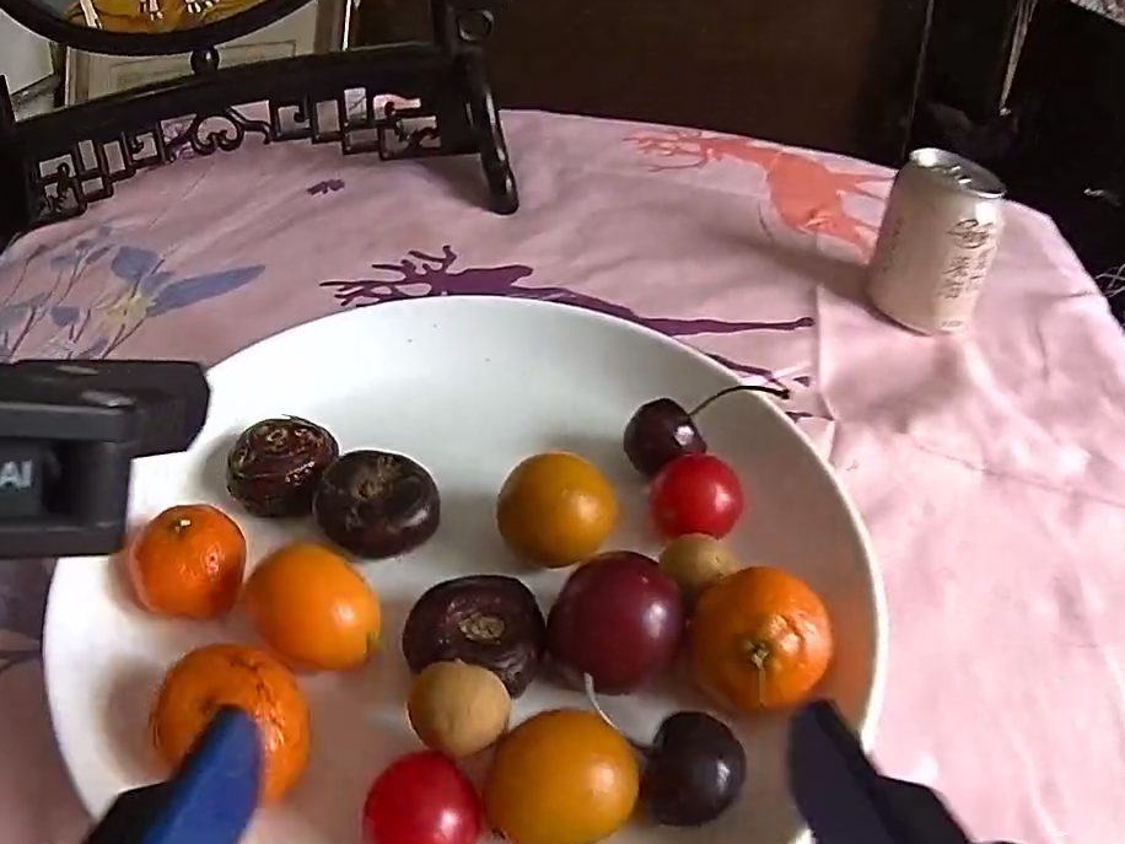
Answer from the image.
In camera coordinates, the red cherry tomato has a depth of 165 millimetres.
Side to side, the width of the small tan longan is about 25 millimetres.
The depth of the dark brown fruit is 207 millimetres.
